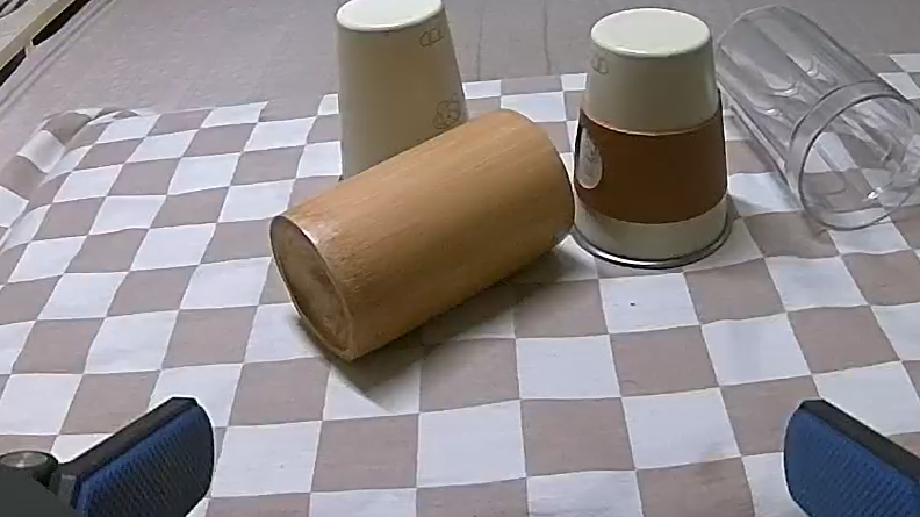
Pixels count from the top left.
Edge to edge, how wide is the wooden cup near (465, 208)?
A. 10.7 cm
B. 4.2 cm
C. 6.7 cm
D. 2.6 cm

C.

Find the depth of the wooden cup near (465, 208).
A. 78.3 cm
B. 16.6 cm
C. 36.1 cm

C.

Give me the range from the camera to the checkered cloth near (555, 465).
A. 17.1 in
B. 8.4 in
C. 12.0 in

C.

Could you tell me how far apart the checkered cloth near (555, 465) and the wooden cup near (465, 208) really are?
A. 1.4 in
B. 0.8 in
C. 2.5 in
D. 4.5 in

D.

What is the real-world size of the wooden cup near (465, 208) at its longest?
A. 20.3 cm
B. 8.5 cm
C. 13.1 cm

C.

